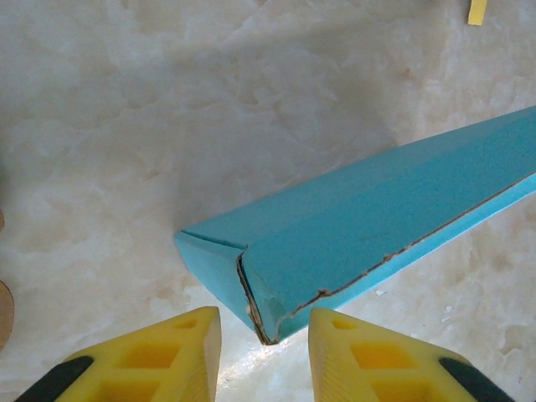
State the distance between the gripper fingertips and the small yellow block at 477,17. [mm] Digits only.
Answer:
382
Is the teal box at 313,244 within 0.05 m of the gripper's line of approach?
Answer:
yes
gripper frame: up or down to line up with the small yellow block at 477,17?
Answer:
up
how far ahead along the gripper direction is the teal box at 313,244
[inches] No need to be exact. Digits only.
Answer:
1
